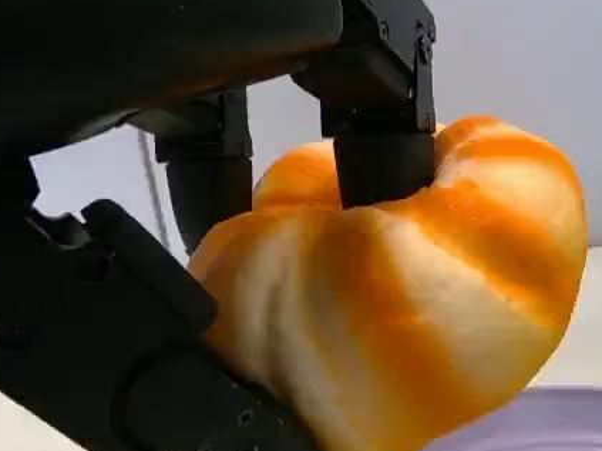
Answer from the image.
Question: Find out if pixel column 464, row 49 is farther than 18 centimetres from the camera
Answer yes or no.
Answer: Yes.

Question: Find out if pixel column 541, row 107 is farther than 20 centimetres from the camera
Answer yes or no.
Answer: Yes.

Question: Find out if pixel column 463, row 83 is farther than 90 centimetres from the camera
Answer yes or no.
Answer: No.

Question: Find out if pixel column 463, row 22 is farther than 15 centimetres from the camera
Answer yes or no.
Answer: Yes.

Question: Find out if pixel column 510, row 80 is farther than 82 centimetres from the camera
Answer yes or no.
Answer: No.

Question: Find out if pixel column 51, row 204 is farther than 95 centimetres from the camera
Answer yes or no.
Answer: No.

